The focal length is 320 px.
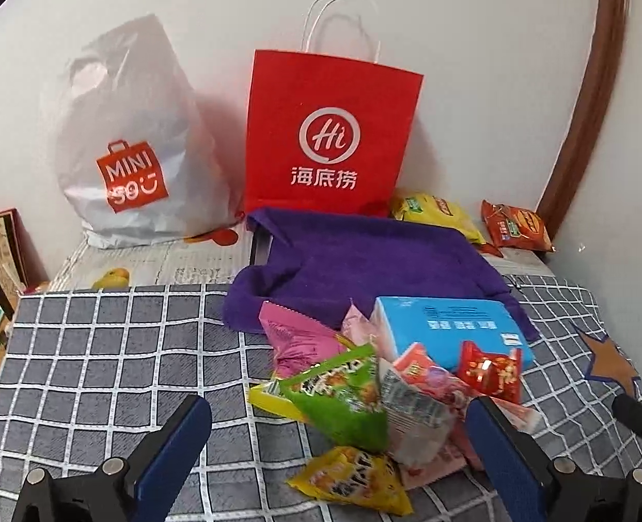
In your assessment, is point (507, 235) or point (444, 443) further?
point (507, 235)

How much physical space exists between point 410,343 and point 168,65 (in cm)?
40.1

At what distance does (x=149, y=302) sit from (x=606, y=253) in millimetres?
839

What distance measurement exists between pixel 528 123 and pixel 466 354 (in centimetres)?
59.2

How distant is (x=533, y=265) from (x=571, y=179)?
270 mm

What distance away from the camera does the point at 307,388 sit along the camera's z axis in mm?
192

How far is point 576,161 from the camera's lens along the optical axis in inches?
21.61

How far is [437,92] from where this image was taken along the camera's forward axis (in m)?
0.500

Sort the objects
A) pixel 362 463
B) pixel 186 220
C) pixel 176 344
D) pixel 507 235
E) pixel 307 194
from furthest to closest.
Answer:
pixel 507 235 → pixel 307 194 → pixel 186 220 → pixel 176 344 → pixel 362 463

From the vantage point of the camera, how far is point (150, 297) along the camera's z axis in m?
0.317

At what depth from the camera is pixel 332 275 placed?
0.403 meters

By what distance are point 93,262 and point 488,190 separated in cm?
76.2

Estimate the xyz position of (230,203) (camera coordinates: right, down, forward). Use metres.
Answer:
(-0.139, -0.091, 0.475)

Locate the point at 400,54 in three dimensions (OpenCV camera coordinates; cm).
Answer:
(12.6, -36.1, 45.3)

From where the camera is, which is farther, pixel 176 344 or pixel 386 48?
pixel 386 48

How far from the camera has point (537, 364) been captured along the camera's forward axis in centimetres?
31.6

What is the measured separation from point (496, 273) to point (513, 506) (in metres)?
0.410

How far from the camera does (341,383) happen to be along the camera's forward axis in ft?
0.593

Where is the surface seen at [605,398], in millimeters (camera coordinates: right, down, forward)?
(378, 165, 265)

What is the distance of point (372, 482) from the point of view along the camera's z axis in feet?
0.539

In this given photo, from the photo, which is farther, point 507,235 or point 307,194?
point 507,235

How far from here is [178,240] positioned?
441mm

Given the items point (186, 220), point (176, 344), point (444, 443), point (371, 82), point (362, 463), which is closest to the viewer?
point (362, 463)
